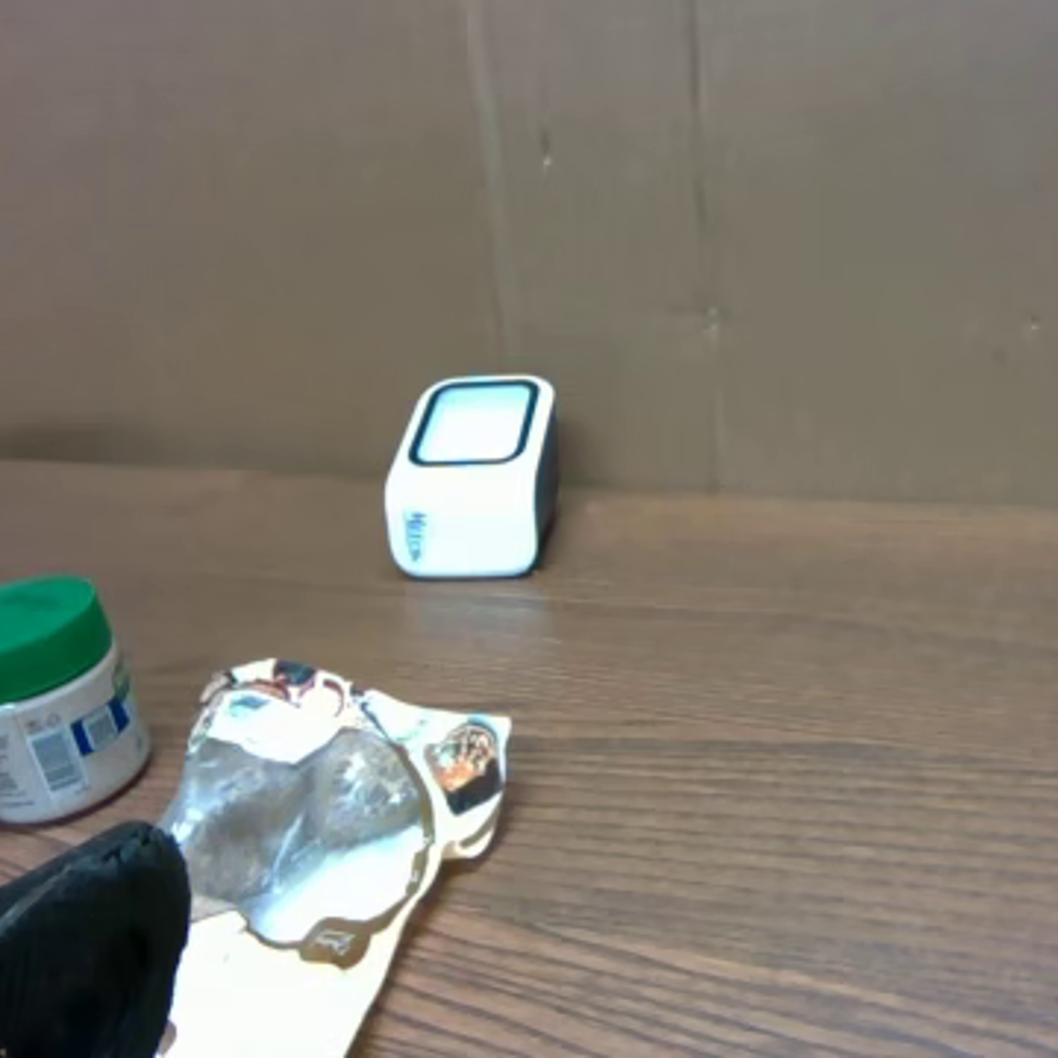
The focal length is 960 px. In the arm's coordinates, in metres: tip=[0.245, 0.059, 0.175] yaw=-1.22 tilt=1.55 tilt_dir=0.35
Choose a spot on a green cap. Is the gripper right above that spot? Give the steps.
Green cap: pixel (19, 636)
Where the gripper would land: below the image
Gap right in the image ≈ -0.256 m
Gap up in the image ≈ 0.245 m
Image right, in the arm's axes = (cos(yaw), sin(yaw)) = (cos(-1.22), sin(-1.22)) = (0.344, -0.939)
Image up, in the arm's axes = (-sin(yaw), cos(yaw)) = (0.939, 0.344)
Move = gap right × image right + gap up × image up = -0.256 × (0.344, -0.939) + 0.245 × (0.939, 0.344) = (0.142, 0.325) m
Target = tip + move = (0.245, 0.059) + (0.142, 0.325) = (0.387, 0.384) m
Distance to move = √(0.142² + 0.325²) = 0.355 m
Lined up (within 0.02 m)? 0.355 ≥ 0.02, so no
